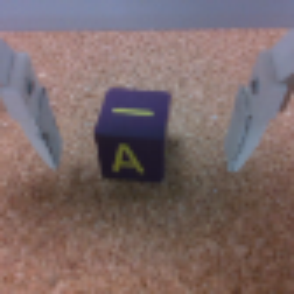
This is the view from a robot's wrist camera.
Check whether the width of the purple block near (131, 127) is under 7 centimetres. yep
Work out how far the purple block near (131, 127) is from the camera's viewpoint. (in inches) 6.9 inches
